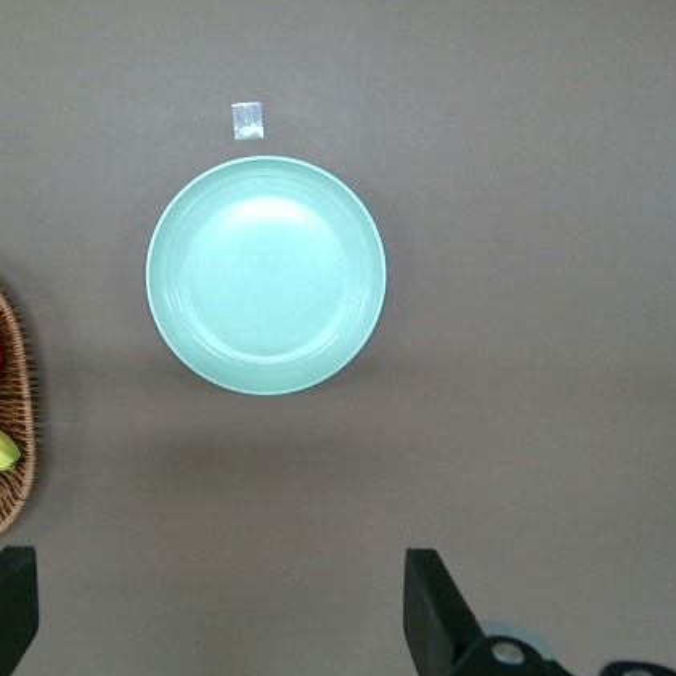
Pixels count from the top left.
Distance from the end of the fingers to the pale mint-green plate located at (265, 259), please.
Answer:
Estimated at 385 mm.
Along the approach direction, how far is the small pale scrap past the fingertips?
Answer:
About 372 mm.
